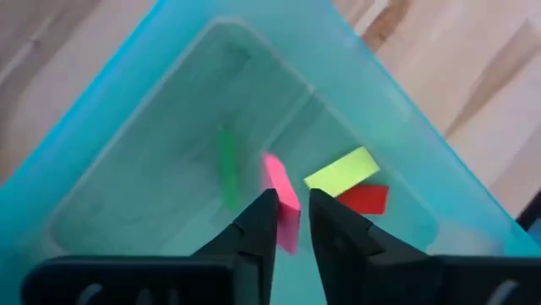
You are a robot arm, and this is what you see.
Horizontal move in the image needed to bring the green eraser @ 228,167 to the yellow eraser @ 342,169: right.
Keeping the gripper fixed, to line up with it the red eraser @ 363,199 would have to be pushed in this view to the left.
